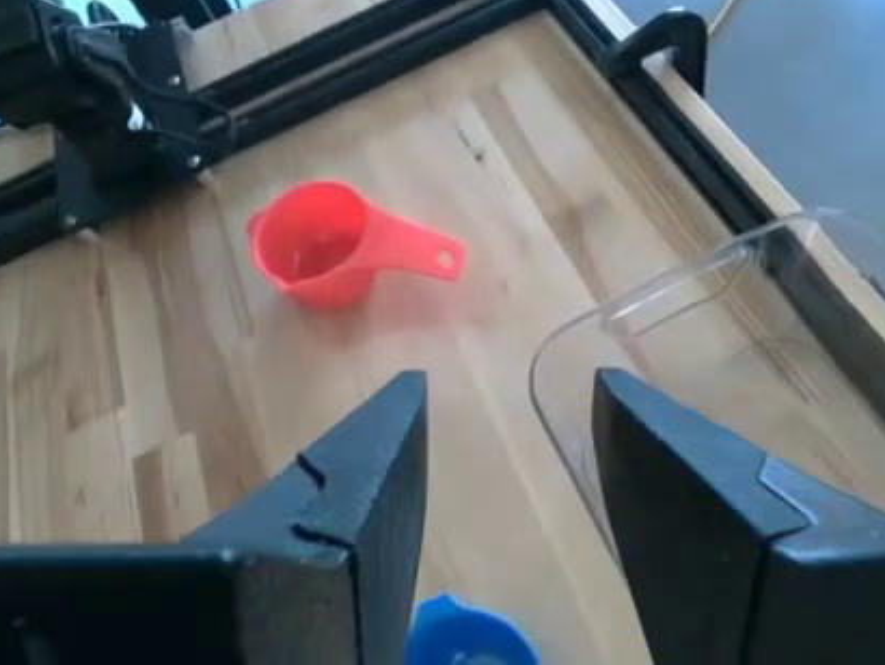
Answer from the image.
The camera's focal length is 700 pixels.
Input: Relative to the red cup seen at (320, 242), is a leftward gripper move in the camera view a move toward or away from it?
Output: Toward.
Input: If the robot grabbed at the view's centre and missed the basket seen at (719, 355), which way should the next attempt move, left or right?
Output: Right.
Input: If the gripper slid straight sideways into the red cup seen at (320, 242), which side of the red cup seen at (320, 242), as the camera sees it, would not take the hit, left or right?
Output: Left.
